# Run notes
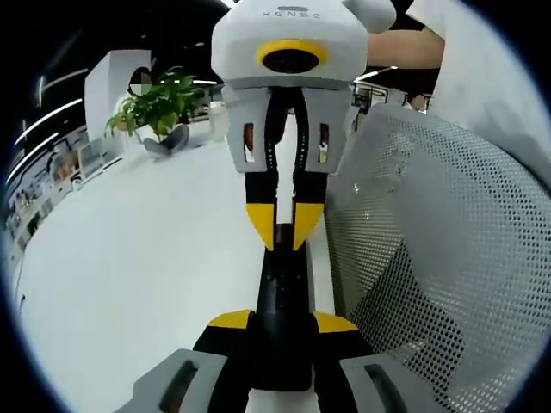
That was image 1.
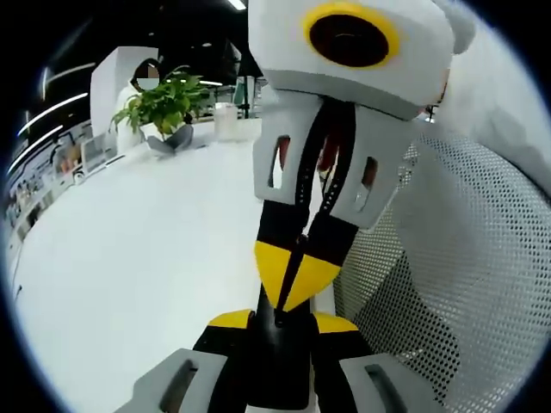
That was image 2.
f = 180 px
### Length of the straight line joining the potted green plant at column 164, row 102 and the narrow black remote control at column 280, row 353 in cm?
68.9 cm

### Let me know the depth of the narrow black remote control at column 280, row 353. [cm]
8.6 cm

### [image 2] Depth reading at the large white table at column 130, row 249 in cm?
16.7 cm

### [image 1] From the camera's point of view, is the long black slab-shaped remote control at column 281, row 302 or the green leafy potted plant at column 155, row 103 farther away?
the green leafy potted plant

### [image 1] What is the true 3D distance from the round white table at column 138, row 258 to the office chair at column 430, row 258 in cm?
29.9 cm

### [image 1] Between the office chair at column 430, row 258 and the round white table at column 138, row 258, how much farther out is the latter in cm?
5.4 cm

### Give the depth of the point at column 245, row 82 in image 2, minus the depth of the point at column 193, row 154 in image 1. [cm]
85.1 cm

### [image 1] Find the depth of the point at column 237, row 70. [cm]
6.8 cm

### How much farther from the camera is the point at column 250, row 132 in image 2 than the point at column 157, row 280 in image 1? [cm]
59.4 cm

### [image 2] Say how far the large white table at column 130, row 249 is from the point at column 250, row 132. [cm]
72.3 cm

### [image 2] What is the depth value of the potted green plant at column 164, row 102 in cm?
39.7 cm

